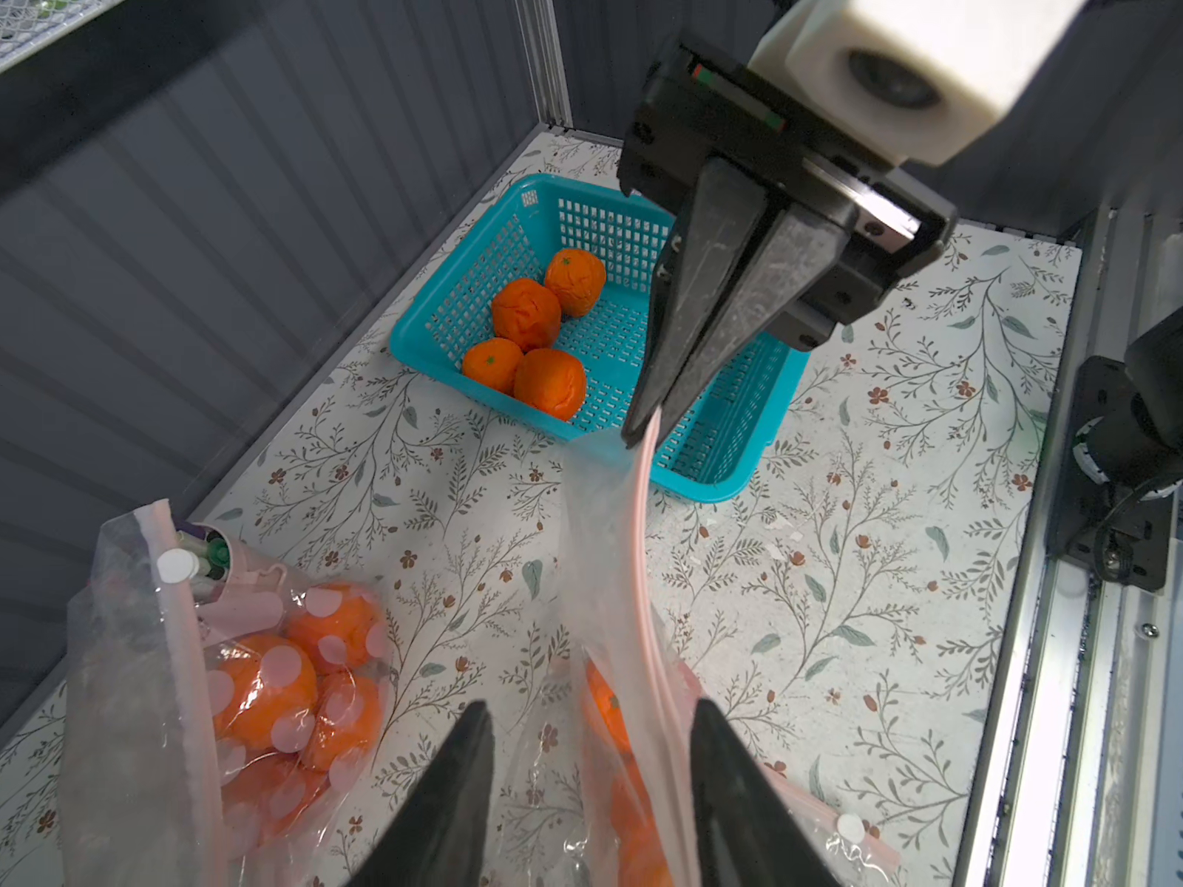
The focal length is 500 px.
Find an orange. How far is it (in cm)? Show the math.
Position in the image: (524, 306)
Edge pixels: (496, 296), (558, 333)
Span in the image = √((558 − 496)² + (333 − 296)²) = 72 px
Real span ≈ 7.4 cm
Depth = focal length × real span ÷ span in the image = 500 × 7.4 ÷ 72 = 51.4 cm
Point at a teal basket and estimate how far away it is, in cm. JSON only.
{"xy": [554, 213], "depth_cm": 56.6}
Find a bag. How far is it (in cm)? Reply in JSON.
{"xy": [238, 755], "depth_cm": 31.3}
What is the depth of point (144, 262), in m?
0.45
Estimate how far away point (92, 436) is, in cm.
46.0
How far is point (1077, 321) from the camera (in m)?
0.49
